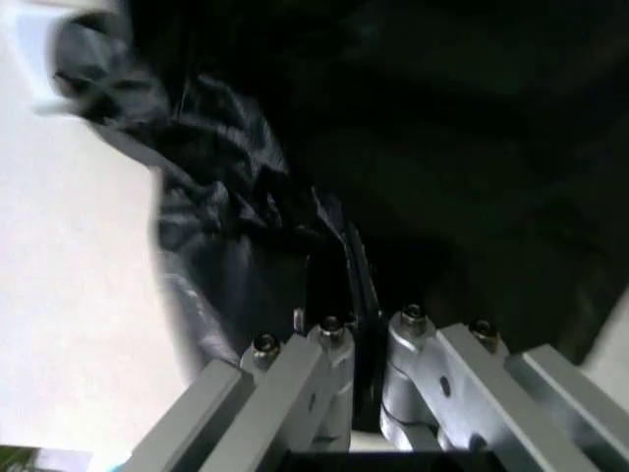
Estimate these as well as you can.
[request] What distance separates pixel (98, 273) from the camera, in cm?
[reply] Around 29.9cm.
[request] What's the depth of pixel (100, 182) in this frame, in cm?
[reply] Around 24.1cm.
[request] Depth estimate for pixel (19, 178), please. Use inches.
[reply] Around 9.5in.
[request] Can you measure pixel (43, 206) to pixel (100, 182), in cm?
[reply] Around 5.8cm.
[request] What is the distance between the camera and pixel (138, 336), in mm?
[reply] Around 355mm.
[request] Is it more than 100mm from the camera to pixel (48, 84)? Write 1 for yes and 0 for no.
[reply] 1
